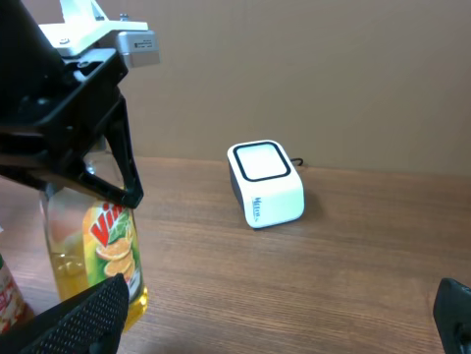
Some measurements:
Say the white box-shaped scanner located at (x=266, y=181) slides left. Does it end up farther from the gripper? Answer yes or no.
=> Yes.
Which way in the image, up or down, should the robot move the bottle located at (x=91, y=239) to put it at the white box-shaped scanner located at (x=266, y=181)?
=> Up.
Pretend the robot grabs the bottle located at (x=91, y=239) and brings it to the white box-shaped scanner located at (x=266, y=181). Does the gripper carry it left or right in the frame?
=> Right.
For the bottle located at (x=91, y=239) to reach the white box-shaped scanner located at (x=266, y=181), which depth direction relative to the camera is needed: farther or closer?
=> Farther.
